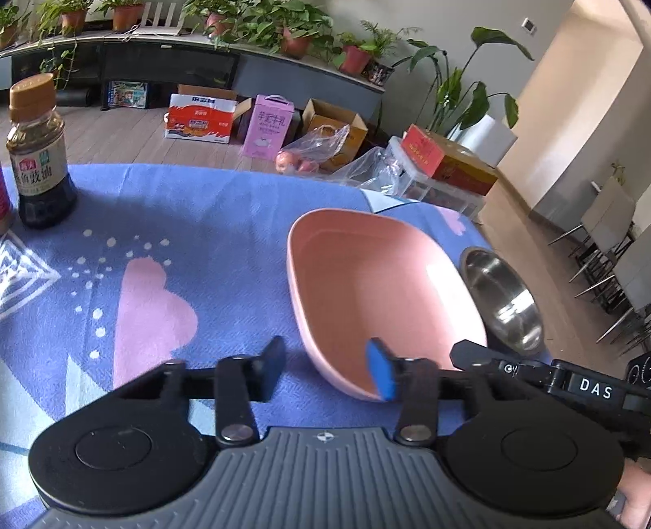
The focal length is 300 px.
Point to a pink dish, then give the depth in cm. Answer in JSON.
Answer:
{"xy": [374, 285], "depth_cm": 19.5}

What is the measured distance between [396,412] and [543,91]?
2.977m

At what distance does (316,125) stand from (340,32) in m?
0.509

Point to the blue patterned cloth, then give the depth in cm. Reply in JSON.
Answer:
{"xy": [183, 228], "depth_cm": 17.1}

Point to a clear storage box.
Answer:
[432,183]

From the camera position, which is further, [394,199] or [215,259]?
[394,199]

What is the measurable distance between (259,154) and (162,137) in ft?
1.318

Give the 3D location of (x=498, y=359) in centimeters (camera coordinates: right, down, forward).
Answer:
(9.5, 4.8, 14.3)

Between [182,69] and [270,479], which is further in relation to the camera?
[182,69]

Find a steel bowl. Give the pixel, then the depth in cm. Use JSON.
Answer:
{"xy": [504, 298], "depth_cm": 25.4}

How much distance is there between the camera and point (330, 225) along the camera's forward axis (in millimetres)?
190

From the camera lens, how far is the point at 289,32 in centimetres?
87.2

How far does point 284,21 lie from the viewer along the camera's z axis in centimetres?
84.4

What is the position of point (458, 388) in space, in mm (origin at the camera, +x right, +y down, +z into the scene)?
(41, 36, 82)

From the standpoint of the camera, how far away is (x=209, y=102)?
93.3cm

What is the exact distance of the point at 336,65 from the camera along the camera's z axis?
3.337 ft

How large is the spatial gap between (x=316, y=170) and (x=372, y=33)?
2.385 ft

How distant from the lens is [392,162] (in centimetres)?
94.9

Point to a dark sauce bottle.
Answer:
(39, 163)

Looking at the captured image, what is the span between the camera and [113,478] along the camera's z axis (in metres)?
0.037

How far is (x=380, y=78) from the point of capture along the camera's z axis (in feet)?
3.618
